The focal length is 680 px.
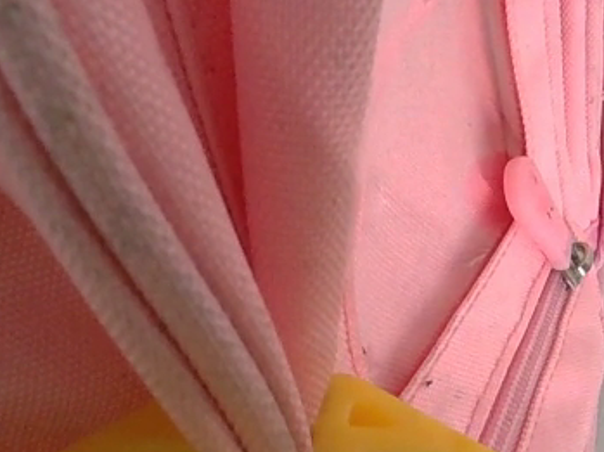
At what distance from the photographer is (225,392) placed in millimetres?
63

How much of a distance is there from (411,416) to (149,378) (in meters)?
0.034

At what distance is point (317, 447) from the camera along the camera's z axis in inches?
2.86

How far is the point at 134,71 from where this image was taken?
2.33 inches

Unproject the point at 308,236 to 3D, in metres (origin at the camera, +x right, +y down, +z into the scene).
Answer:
(0.001, 0.001, 0.076)

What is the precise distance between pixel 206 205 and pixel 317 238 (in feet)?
0.054

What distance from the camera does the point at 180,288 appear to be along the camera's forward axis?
6.0cm

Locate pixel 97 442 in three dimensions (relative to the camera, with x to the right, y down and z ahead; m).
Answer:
(-0.022, 0.024, 0.074)

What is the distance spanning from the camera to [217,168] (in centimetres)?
7.8

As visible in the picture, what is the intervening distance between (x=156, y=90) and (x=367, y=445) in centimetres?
4.3

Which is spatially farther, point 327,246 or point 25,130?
point 327,246

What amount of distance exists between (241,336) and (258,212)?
1.7 centimetres

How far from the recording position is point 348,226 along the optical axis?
77 mm

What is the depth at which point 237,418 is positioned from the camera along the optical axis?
0.064 m

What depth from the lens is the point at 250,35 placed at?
2.90 inches

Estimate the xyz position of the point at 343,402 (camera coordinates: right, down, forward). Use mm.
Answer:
(5, 22, 83)

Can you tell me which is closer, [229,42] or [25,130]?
[25,130]

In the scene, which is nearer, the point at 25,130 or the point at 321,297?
the point at 25,130

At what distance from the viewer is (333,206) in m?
0.075
